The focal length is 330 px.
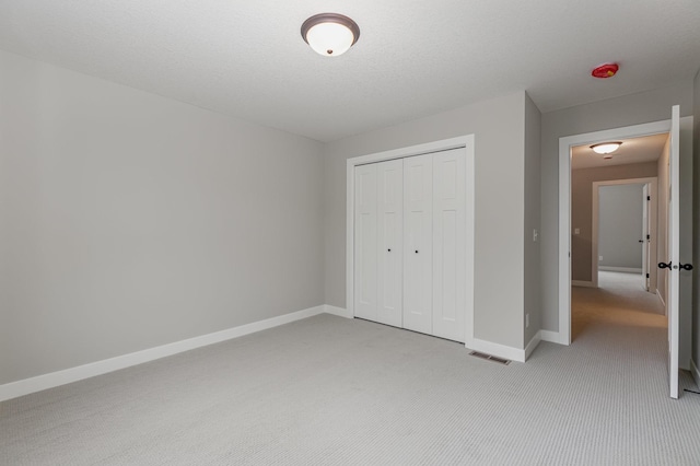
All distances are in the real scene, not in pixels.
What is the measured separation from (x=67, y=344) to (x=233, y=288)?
148cm

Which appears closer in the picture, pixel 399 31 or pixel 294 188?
pixel 399 31

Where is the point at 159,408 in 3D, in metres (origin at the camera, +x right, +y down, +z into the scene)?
(-1.28, 1.18, 2.23)

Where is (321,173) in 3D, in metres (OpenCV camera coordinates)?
(-0.42, -0.87, 4.84)

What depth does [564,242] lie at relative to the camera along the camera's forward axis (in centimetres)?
354

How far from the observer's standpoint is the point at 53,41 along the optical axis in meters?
2.26

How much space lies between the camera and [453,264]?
3.59 m

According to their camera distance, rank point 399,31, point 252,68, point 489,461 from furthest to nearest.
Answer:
point 252,68
point 399,31
point 489,461

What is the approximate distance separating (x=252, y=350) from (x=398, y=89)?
286cm

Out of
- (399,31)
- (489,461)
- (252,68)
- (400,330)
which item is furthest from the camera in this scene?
(400,330)

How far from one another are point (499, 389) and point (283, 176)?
3.28 metres

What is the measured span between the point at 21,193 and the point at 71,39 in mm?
1165

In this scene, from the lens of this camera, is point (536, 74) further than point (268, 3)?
Yes

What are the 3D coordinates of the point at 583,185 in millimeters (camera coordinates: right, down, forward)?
(5014, -1022, 7152)

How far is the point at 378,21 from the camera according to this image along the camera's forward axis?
2.04m

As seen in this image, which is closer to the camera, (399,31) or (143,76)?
(399,31)

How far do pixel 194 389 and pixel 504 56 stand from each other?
3.38 m

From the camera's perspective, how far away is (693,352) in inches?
108

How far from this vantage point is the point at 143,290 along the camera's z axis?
3.07 m

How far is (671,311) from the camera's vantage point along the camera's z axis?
95.0 inches

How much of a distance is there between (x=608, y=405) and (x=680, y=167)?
7.15ft

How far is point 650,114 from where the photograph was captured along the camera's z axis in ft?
10.1

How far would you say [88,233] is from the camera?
276 centimetres
